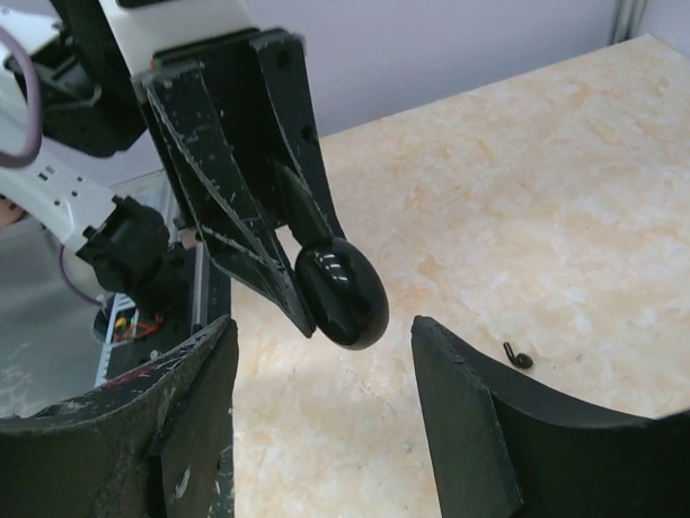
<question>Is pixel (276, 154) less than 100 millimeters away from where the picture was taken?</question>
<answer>No</answer>
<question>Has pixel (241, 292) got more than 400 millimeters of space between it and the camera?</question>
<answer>Yes</answer>
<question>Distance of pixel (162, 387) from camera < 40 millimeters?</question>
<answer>No</answer>
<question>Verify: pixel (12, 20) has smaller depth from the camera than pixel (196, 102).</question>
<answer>No</answer>
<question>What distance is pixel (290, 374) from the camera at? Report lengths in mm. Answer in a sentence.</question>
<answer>From the lens, pixel (290, 374) is about 462 millimeters away.</answer>
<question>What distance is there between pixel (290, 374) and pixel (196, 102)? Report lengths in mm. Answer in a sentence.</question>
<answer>The real-world distance between pixel (290, 374) and pixel (196, 102) is approximately 342 millimeters.</answer>
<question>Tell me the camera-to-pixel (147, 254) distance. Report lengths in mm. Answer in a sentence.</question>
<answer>Measured from the camera, pixel (147, 254) is 482 millimeters away.</answer>
